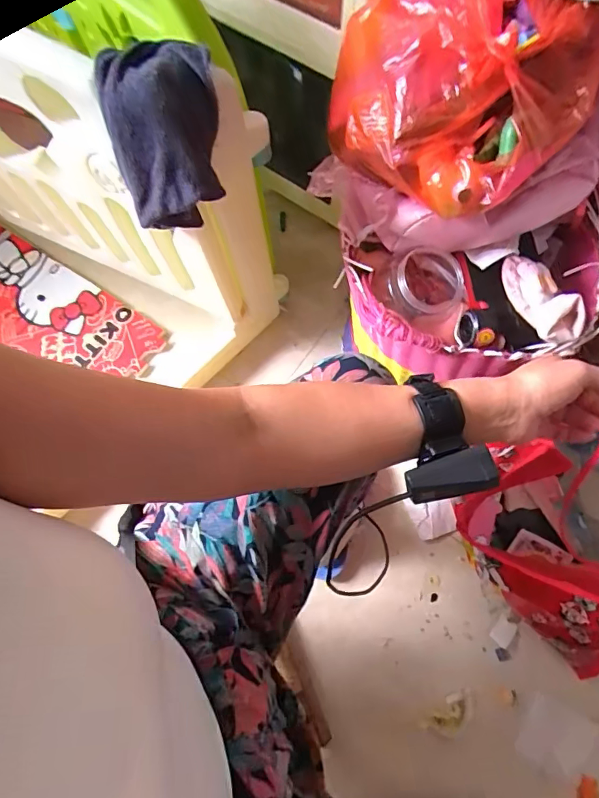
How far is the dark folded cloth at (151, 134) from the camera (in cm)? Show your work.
Edge pixels: (147, 41), (177, 227)
True size ≈ 18.6 cm
Apparent size = √((177 − 147)² + (227 − 41)²) = 188 px
Focal length ≈ 460 px
Distance from the camera = focal length × true size ÷ apparent size = 460 × 18.6 ÷ 188 = 45.5 cm
